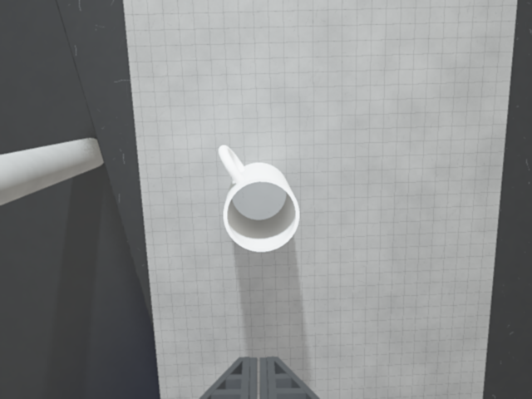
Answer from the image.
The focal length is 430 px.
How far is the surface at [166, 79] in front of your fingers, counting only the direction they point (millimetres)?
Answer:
Still 368mm.
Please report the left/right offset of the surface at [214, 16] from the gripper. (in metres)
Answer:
0.045m to the left.
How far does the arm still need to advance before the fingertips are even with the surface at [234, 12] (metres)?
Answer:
The surface at [234, 12] is 0.370m ahead.
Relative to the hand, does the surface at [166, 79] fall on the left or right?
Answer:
Left, I think.
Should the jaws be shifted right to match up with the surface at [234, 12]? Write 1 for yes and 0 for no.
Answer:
0
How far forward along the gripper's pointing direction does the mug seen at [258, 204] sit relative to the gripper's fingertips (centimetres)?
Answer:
Looks like 36.5cm.
